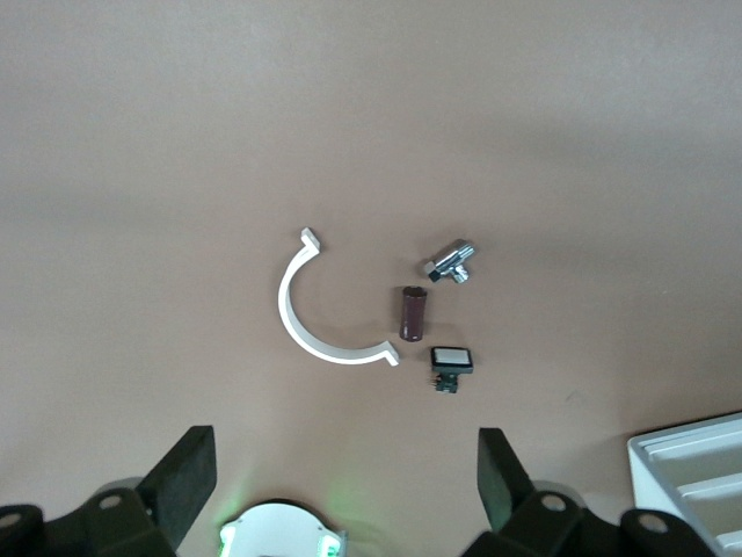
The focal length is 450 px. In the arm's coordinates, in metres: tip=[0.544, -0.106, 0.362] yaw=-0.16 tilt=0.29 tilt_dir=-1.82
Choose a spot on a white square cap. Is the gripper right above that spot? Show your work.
White square cap: at (449, 364)
Going straight down, the gripper lands at: (373, 216)
Offset right in the picture ≈ 0.090 m
Offset up in the picture ≈ -0.180 m
Picture right, in the arm's axes = (cos(yaw), sin(yaw)) = (cos(-0.16), sin(-0.16)) = (0.987, -0.159)
Picture up, in the arm's axes = (-sin(yaw), cos(yaw)) = (0.159, 0.987)
Move = offset right * picture right + offset up * picture up = 0.090 * (0.987, -0.159) + (-0.180) * (0.159, 0.987) = (0.060, -0.192) m
New position = tip + move = (0.544, -0.106) + (0.060, -0.192) = (0.604, -0.298) m
Length of the move = sqrt(0.060^2 + (-0.192)^2) = 0.201 m
Lined up (within 0.02 m)? 0.201 >= 0.02, so no
